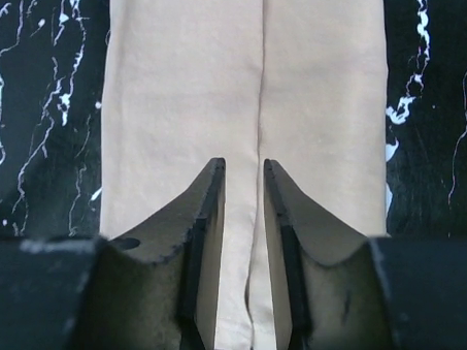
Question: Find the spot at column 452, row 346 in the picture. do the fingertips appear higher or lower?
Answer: The fingertips are higher in the picture.

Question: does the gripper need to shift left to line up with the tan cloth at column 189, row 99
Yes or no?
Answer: yes

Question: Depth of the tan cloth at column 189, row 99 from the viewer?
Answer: Maybe 32.2 centimeters.

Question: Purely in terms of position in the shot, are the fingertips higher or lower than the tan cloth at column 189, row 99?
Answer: The fingertips are lower in the shot.

